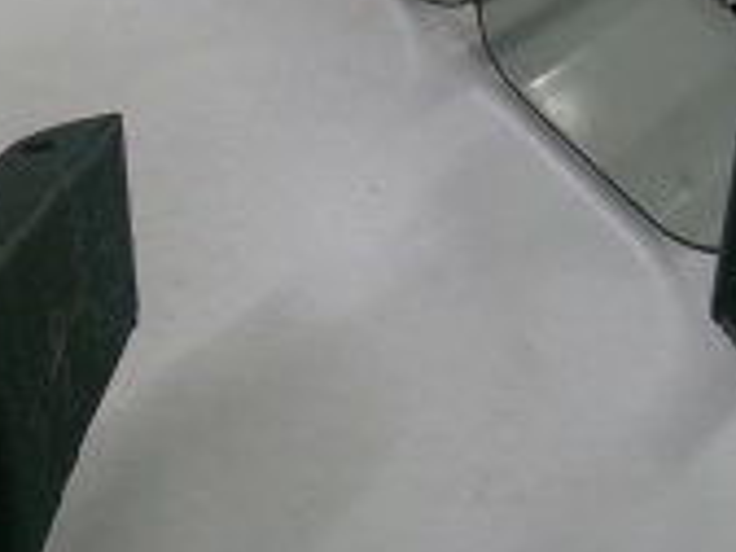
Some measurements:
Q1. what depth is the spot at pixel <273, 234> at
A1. ~14.6cm

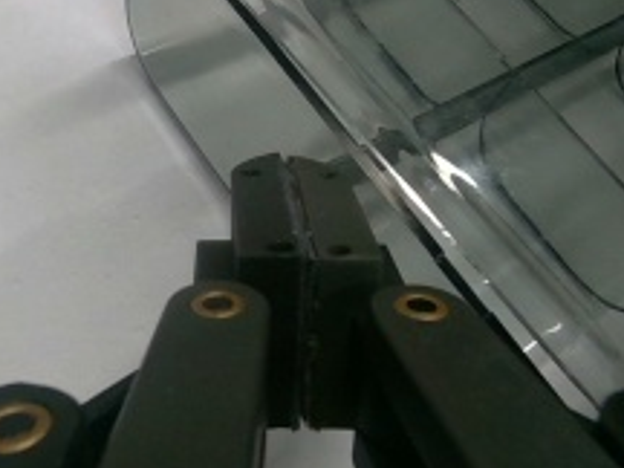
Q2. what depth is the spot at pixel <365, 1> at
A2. ~17.8cm

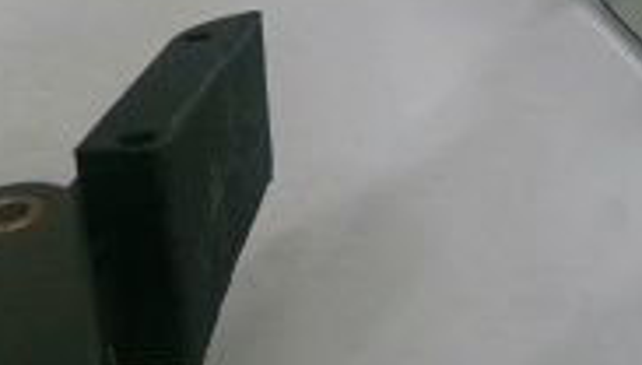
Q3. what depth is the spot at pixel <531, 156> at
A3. ~14.8cm

